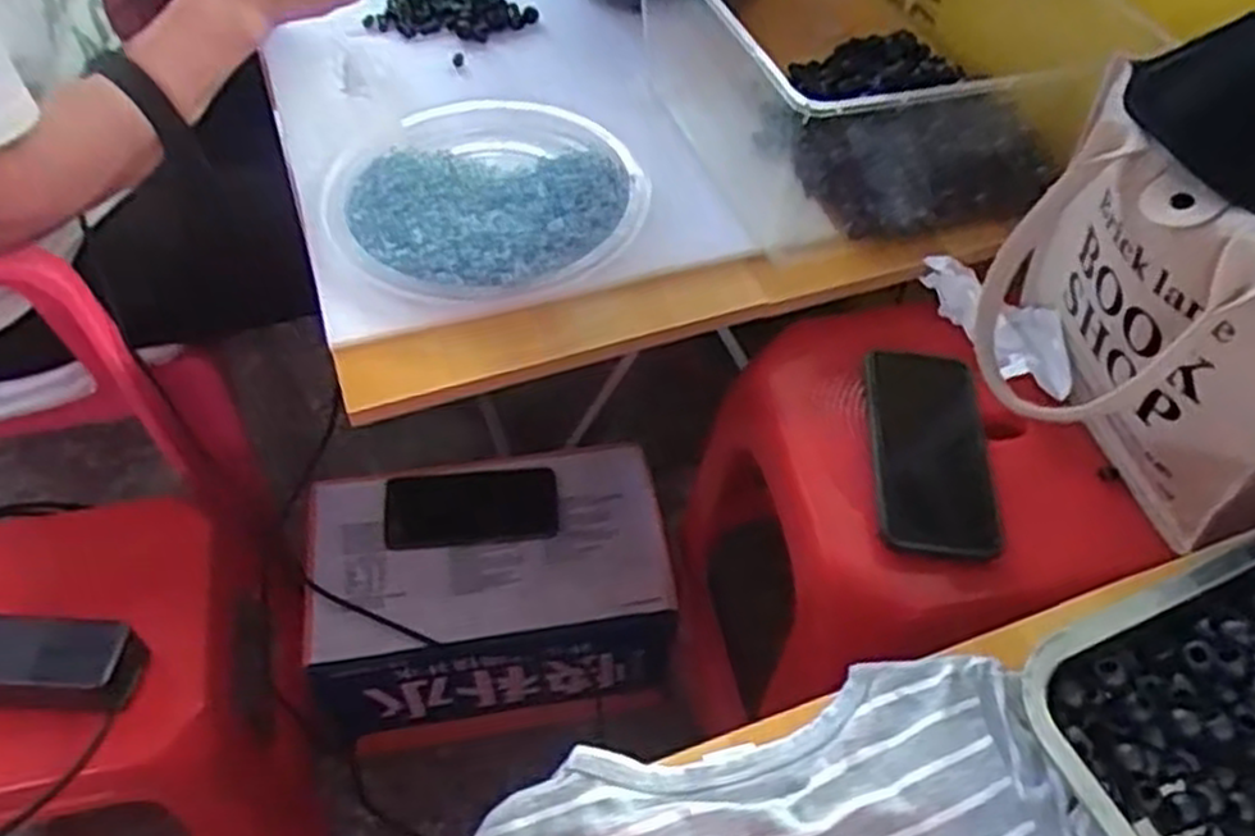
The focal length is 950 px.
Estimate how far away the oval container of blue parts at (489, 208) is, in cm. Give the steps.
Endpoints: (327, 234), (638, 167)
Real size ≈ 24.0 cm
Size in pixels = √((638 - 327)² + (234 - 167)²) = 318 px
Depth = focal length × real size / size in pixels = 950 × 24.0 / 318 = 71.7 cm
